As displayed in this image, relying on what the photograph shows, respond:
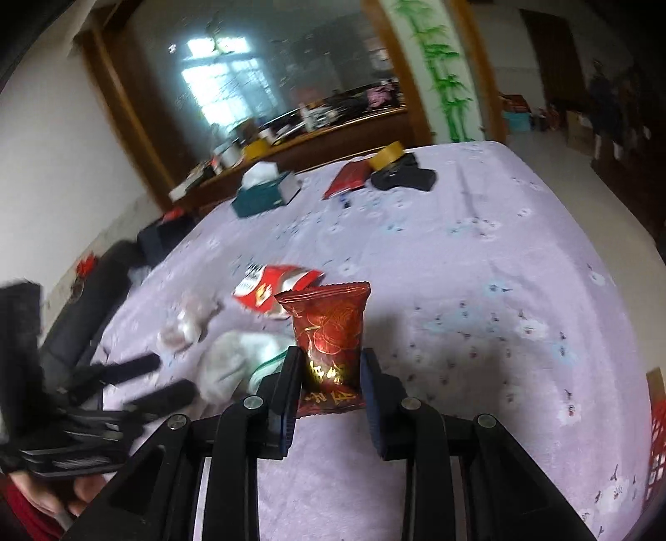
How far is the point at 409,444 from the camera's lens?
6.2 centimetres

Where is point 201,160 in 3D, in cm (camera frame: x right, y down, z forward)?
(-71.8, -72.3, 118.6)

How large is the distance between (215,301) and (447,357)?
0.310 metres

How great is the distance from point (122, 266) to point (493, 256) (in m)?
1.567

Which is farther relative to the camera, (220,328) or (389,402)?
(220,328)

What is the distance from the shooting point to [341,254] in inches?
12.25

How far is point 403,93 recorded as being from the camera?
57.1 cm

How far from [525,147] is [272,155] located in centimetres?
297.2

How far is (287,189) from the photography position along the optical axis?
1.711 feet

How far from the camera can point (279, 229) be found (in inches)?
17.34

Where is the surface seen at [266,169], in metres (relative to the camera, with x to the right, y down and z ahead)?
(-0.135, -0.257, 0.506)

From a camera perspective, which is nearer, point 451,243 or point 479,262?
point 479,262

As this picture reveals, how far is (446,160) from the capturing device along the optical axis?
1.341ft

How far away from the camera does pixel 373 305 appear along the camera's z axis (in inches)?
9.04

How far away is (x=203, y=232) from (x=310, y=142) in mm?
448

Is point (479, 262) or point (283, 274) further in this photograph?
point (283, 274)

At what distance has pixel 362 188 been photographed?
430mm

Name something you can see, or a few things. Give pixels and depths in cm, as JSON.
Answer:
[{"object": "dark red snack packet", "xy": [329, 329], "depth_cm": 11.9}]
